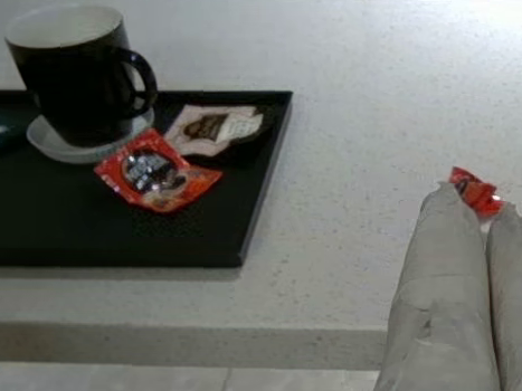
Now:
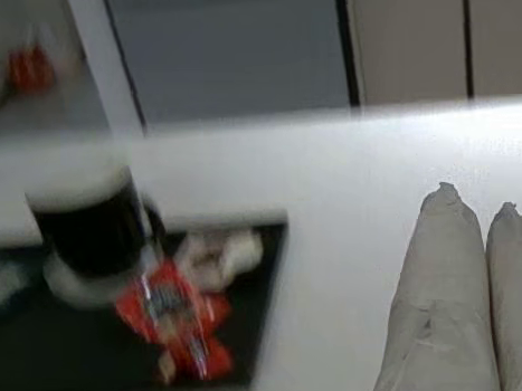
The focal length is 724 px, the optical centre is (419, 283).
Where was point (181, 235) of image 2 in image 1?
[175, 98]
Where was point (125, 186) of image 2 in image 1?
[115, 30]
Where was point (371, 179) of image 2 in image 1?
[383, 61]
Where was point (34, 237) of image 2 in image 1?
[14, 84]
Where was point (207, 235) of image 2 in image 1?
[203, 103]
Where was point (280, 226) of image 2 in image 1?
[282, 98]
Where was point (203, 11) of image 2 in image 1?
out of view
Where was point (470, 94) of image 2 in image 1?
out of view
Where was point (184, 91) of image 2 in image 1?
out of view
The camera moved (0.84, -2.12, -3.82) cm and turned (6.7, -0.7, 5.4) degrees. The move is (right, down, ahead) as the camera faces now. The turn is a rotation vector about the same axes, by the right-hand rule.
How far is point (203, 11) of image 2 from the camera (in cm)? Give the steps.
Same point in image 1: out of view, so can't triangulate
Depth by eye: about 201.5 cm
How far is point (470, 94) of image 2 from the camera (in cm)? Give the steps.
Same point in image 1: out of view, so can't triangulate
Depth by eye: about 223.1 cm
